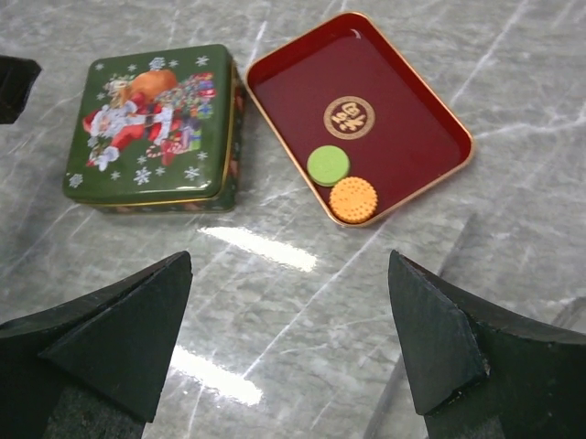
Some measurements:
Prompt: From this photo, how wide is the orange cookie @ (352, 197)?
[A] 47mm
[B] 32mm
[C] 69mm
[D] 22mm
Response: A

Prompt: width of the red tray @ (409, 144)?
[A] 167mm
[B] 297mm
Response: A

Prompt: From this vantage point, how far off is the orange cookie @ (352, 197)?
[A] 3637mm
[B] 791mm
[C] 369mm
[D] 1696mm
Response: C

